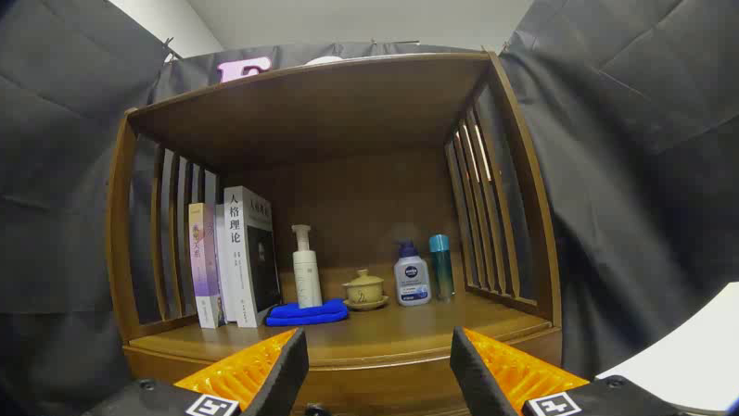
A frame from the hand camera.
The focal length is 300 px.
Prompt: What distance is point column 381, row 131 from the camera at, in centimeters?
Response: 55.9 cm

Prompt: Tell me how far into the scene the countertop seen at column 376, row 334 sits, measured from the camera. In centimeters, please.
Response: 35.8 cm

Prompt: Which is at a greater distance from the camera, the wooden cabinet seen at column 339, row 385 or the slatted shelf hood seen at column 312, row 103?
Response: The slatted shelf hood

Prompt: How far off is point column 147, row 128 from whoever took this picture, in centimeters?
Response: 38.6 cm

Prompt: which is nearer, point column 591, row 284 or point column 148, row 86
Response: Point column 591, row 284

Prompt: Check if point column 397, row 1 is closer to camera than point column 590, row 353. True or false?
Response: False

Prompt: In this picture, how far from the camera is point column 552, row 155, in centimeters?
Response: 104.1 cm

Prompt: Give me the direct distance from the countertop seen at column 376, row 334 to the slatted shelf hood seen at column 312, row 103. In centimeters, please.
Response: 38.4 cm

